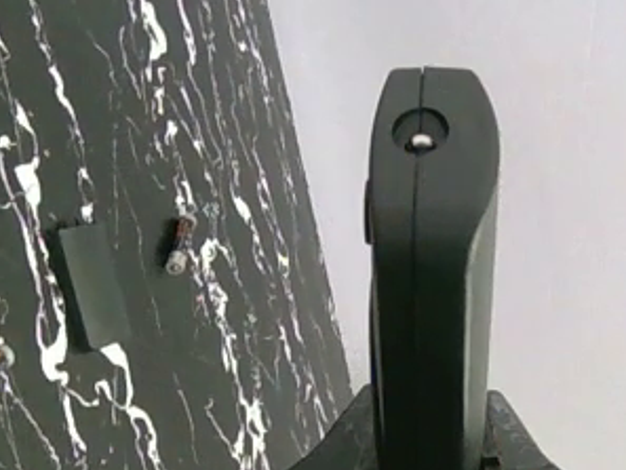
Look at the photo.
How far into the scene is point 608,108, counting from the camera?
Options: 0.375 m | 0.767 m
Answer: 0.767 m
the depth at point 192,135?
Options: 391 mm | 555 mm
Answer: 555 mm
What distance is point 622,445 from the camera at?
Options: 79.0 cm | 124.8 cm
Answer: 79.0 cm
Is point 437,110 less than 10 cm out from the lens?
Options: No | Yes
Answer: Yes
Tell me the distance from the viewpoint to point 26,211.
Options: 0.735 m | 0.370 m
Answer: 0.370 m
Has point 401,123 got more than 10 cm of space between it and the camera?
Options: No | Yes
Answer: No
